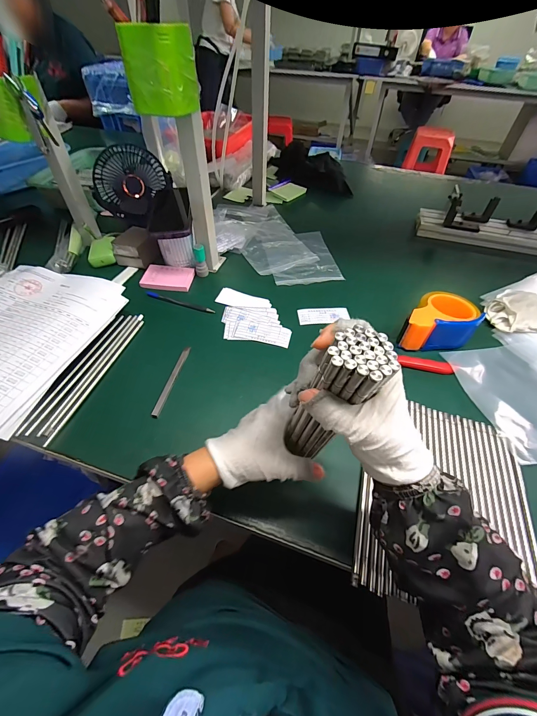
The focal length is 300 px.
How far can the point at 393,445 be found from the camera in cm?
22.1

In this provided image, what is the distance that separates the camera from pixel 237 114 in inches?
42.64

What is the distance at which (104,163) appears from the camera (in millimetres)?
620

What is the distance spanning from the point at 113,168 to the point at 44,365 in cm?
45.0

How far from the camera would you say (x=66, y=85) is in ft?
4.416

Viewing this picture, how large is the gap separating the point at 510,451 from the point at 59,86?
2008 millimetres

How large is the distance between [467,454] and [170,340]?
18.76 inches

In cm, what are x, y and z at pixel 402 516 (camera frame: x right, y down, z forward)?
(10.2, 12.1, 23.2)

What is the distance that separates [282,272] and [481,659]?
2.005 ft

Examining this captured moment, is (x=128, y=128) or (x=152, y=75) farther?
(x=128, y=128)

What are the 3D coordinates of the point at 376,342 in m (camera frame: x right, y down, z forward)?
(0.072, -0.010, 0.204)

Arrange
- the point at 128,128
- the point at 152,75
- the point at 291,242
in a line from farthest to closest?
the point at 128,128
the point at 291,242
the point at 152,75

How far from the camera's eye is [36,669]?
0.594 ft

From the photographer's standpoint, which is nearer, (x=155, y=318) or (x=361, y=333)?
(x=361, y=333)

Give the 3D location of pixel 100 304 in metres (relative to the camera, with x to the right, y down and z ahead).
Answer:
(-0.286, -0.092, 0.519)

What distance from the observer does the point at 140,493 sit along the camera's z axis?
0.933 ft

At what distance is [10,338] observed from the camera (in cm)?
44.5

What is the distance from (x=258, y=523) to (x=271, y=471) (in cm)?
9.6

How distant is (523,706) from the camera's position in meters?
0.189

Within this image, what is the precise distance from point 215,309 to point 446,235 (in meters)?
0.612

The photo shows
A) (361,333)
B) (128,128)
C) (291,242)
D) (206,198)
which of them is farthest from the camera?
(128,128)

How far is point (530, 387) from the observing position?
47.5cm

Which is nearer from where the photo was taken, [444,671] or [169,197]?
[444,671]
